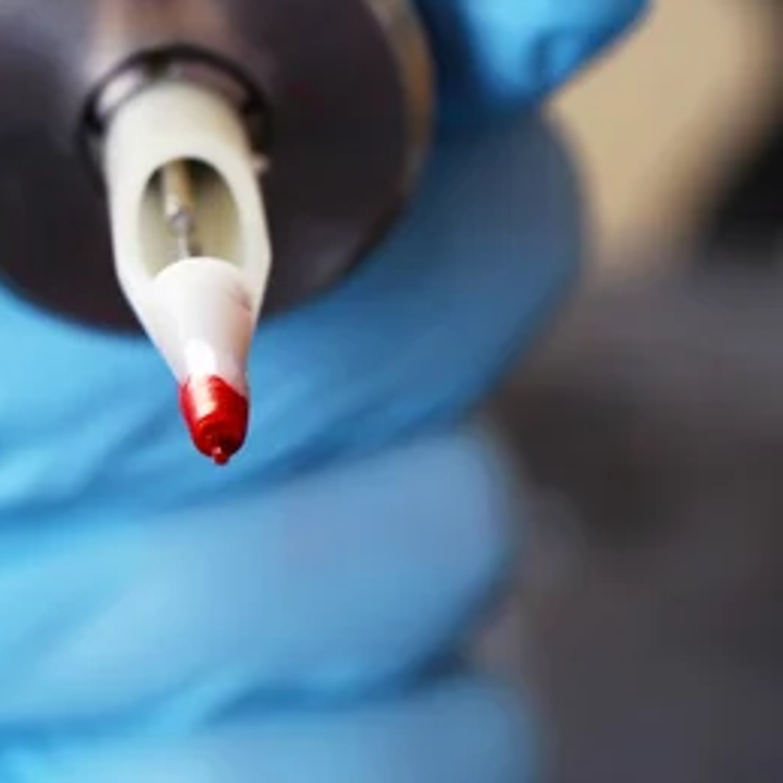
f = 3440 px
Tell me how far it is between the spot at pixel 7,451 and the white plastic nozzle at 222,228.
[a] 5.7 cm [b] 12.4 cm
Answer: [a] 5.7 cm
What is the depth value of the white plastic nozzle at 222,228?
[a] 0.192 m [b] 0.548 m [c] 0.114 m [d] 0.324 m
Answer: [a] 0.192 m
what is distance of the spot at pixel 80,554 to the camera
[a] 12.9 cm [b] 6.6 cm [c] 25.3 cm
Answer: [c] 25.3 cm
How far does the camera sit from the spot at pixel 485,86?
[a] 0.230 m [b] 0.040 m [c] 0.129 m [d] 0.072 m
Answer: [a] 0.230 m
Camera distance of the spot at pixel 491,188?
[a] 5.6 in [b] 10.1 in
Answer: [b] 10.1 in
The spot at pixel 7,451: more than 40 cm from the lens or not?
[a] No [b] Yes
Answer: [a] No
